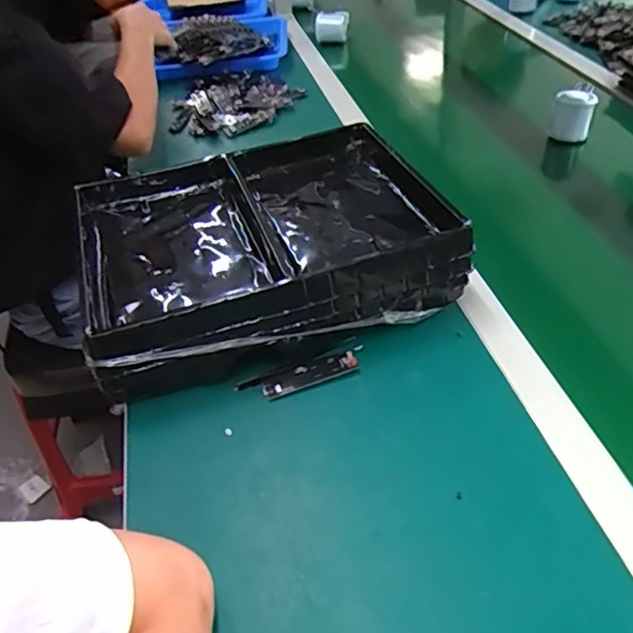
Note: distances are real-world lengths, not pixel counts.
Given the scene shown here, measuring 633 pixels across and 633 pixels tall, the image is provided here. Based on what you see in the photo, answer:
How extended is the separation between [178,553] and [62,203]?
25.22 inches

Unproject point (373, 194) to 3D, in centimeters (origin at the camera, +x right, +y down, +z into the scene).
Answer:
(6.9, -15.0, 73.0)

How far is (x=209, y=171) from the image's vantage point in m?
0.74

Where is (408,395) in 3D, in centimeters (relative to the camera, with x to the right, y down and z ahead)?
(8.5, 7.3, 54.4)

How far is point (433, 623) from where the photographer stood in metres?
0.40

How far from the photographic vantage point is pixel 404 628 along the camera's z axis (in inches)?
15.67

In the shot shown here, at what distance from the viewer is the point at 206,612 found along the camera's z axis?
377 millimetres

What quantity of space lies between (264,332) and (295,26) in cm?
92.7

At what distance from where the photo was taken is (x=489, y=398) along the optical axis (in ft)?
1.79

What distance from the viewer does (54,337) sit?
3.366 feet

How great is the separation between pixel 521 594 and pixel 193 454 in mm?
277

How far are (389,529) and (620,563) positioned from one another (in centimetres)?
16.7

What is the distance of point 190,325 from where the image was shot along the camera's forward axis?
52.9cm

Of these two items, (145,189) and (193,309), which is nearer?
(193,309)

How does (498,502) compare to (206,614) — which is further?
(498,502)

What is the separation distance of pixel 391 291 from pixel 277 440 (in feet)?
0.59

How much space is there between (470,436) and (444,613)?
6.04 inches

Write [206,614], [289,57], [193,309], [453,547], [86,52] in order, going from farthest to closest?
[86,52], [289,57], [193,309], [453,547], [206,614]

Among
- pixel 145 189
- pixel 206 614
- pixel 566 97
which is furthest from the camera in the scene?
pixel 566 97

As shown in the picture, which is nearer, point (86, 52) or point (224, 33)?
point (224, 33)

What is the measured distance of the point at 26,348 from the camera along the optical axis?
3.420 feet

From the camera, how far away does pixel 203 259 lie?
2.052ft

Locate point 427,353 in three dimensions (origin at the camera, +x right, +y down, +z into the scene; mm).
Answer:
(109, 36, 581)
